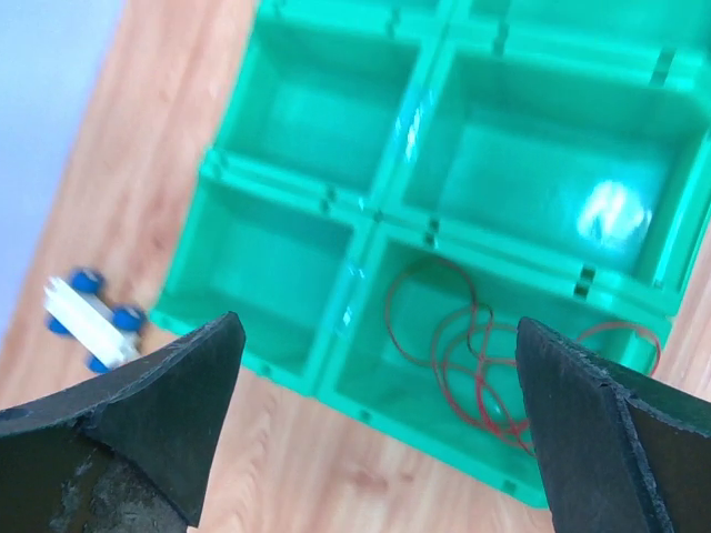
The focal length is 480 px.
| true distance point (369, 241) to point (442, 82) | 105 mm. |
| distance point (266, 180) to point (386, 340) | 142 mm. |
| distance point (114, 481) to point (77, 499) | 10 mm. |
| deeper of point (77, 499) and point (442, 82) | Point (442, 82). |
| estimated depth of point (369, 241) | 293 mm. |
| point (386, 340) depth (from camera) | 355 mm. |
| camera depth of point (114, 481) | 81 mm. |
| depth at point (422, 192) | 320 mm. |
